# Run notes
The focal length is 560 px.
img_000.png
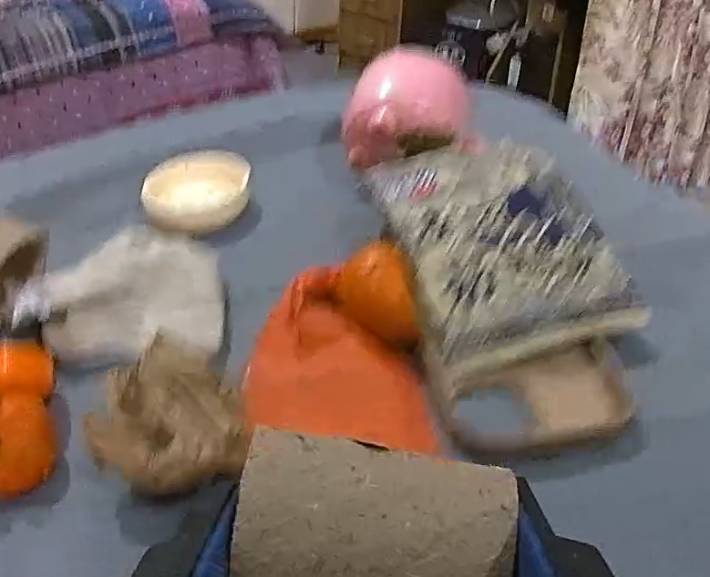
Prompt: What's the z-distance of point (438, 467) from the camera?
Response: 4.2in.

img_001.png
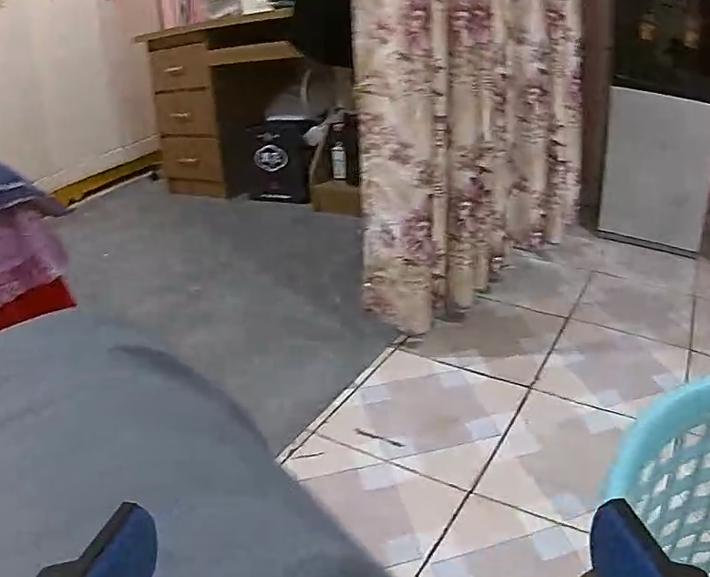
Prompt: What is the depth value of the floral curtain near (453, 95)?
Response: 40.3in.

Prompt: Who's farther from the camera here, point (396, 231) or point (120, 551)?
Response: Point (396, 231).

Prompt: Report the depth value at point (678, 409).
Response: 9.7in.

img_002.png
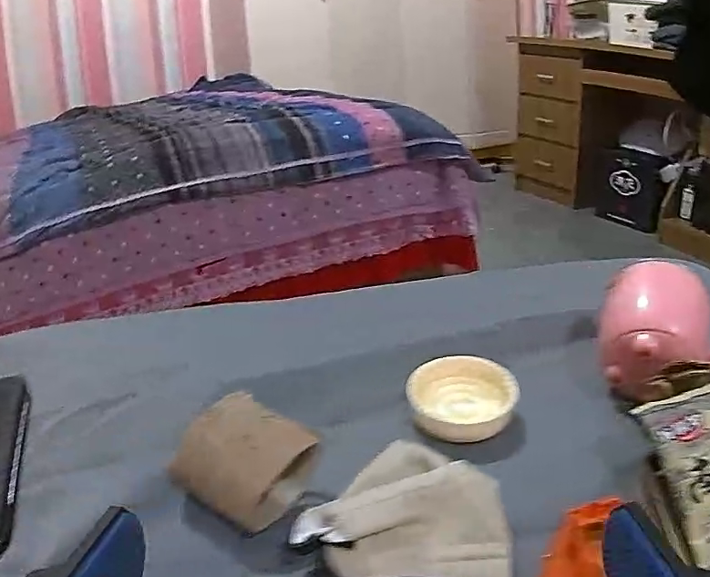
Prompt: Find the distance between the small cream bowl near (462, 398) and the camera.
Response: 12.4in.

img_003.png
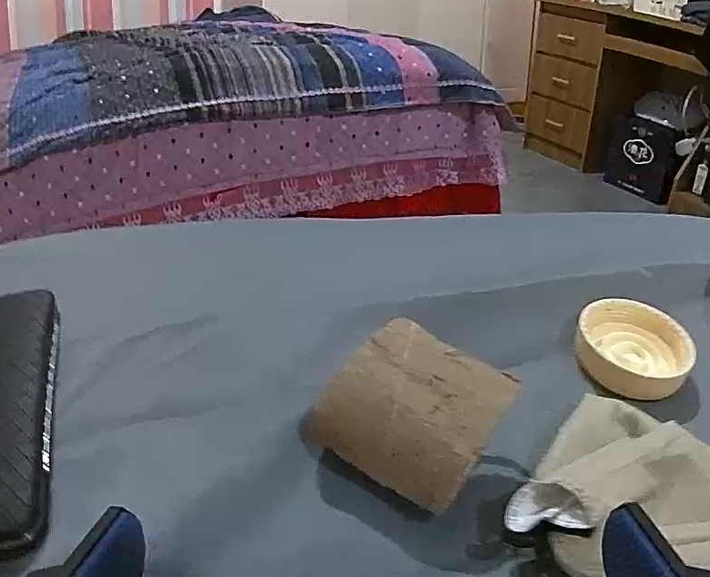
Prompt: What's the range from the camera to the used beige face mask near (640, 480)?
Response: 6.6in.

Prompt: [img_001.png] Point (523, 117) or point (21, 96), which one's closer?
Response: Point (523, 117).

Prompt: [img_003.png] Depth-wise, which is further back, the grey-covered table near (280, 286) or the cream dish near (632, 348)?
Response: The grey-covered table.

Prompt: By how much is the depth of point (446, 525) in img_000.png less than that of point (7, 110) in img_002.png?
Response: 89.8in.

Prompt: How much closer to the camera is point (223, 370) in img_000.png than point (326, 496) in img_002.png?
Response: 2.0in.

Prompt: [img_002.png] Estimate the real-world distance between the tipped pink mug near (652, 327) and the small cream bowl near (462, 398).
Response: 4.7in.

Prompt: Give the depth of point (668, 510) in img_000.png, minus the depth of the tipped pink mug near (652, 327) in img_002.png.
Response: -5.0in.

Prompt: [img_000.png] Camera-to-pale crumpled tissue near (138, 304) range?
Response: 9.1in.

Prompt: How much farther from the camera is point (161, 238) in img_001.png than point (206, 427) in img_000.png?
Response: 70.5in.

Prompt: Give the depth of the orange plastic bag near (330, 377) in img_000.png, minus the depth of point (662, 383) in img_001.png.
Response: -32.3in.

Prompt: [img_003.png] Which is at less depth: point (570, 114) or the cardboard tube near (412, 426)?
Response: The cardboard tube near (412, 426).

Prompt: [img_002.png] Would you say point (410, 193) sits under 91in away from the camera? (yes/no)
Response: Yes.

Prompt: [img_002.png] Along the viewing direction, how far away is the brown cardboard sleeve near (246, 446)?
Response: 9.8in.

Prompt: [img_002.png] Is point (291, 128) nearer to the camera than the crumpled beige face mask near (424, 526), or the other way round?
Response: The crumpled beige face mask near (424, 526).

